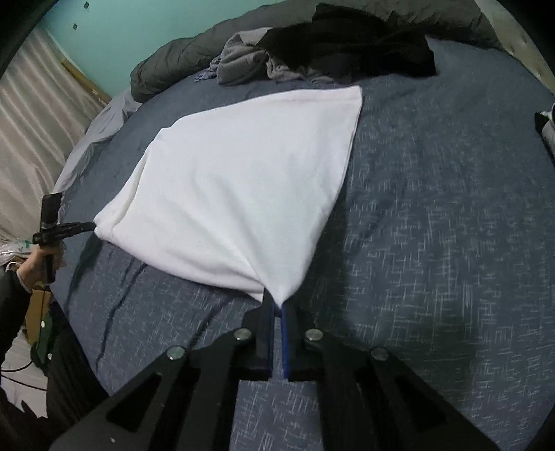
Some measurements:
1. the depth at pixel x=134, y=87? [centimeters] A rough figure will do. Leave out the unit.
78
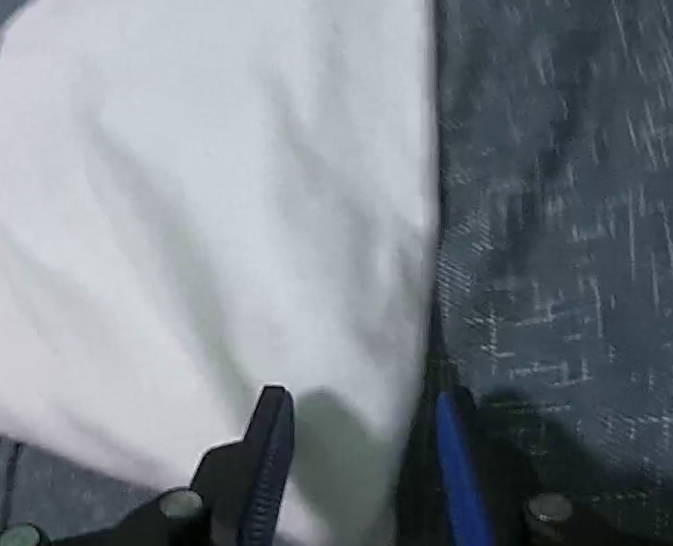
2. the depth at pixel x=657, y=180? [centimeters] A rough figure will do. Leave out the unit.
12
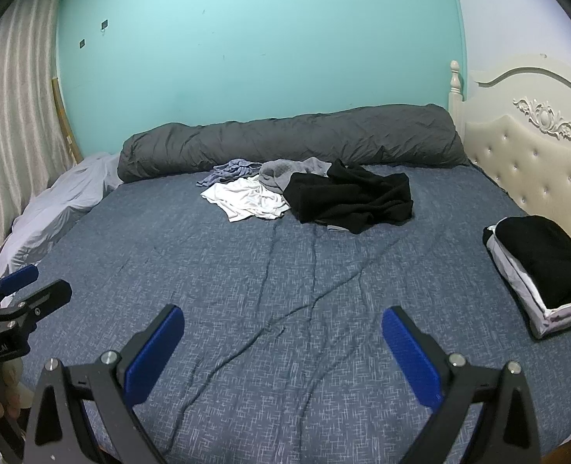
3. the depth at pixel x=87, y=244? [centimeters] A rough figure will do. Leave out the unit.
71
